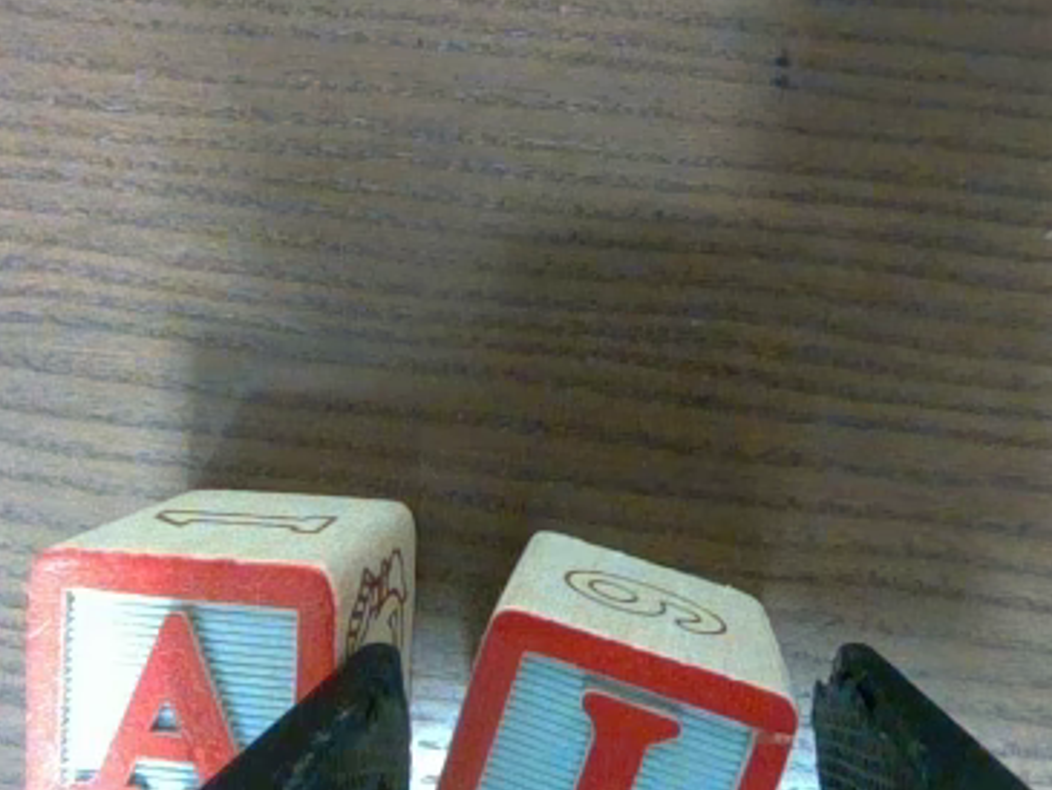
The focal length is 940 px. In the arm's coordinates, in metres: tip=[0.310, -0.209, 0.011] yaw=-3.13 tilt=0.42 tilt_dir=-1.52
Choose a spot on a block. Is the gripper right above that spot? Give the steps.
Block: pixel (191, 696)
Going straight down, the gripper lands at: (594, 701)
Error right in the picture ≈ -0.037 m
Error up in the picture ≈ 0.002 m
Picture right, in the arm's axes = (cos(yaw), sin(yaw)) = (cos(-3.13), sin(-3.13)) = (-1.000, -0.012)
Picture up, in the arm's axes = (-sin(yaw), cos(yaw)) = (0.012, -1.000)
Move = error right · picture right + error up · picture up = -0.037 · (-1.000, -0.012) + 0.002 · (0.012, -1.000) = (0.037, -0.002) m
Goal = tip + move = (0.310, -0.209) + (0.037, -0.002) = (0.347, -0.211) m
Distance to move = √(0.037² + (-0.002)²) = 0.037 m
Lined up (within 0.02 m)? 0.037 ≥ 0.02, so no
